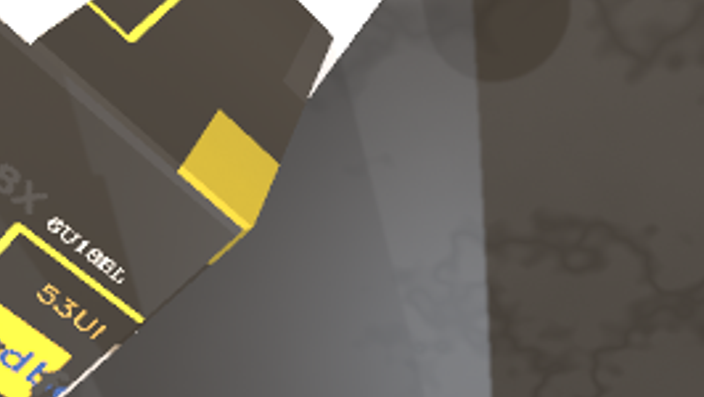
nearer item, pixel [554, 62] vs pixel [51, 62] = pixel [51, 62]
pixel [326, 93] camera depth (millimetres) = 205
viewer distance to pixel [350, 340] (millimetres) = 240
